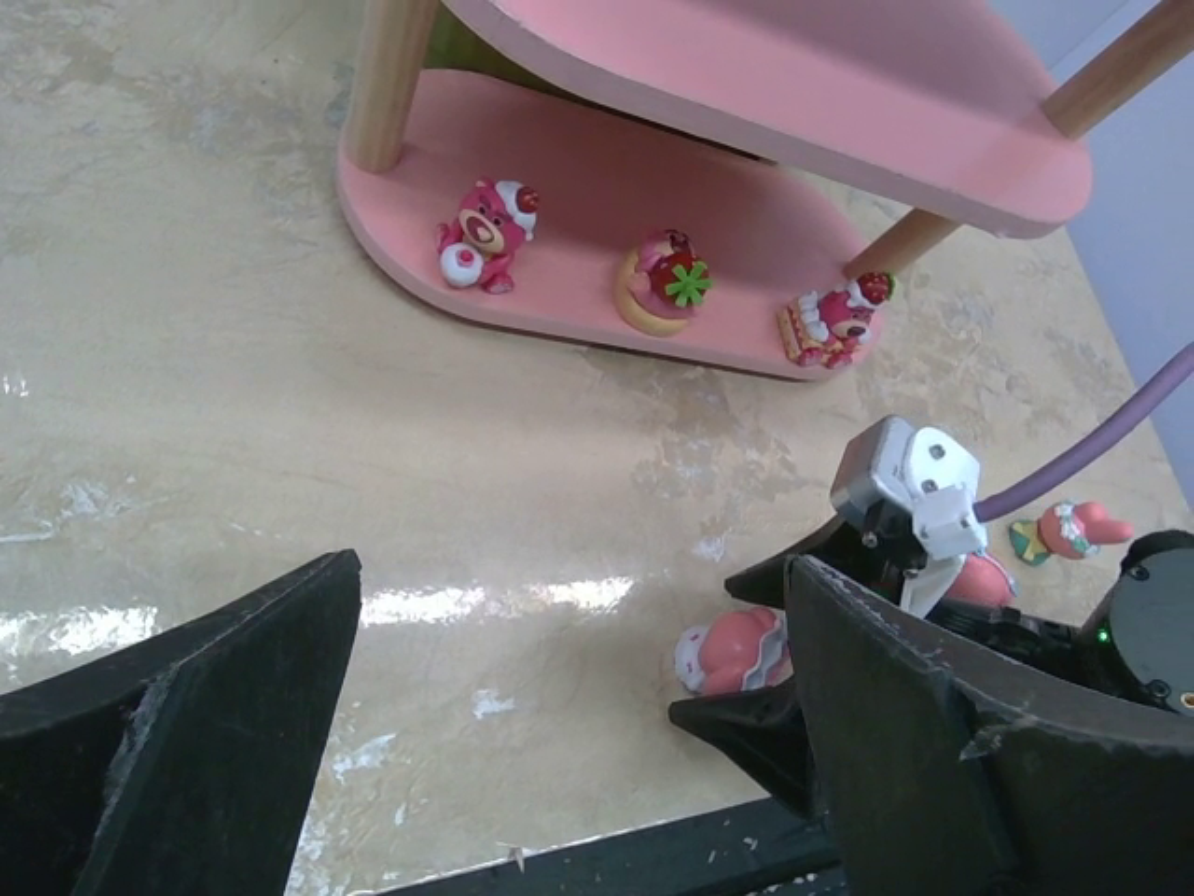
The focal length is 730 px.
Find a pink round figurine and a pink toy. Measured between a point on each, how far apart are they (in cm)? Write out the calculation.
Pink round figurine: at (1071, 531), depth ≈ 51.6 cm
Pink toy: at (495, 219), depth ≈ 36.3 cm
Difference in the image plane ≈ 42.5 cm
Depth difference = 51.6 − 36.3 = 15.3 cm
Distance = √(difference in the image plane² + depth difference²) = √(42.5² + 15.3²) = 45.2 cm
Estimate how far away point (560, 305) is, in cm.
42.2
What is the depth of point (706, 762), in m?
0.386
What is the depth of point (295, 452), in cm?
35.5
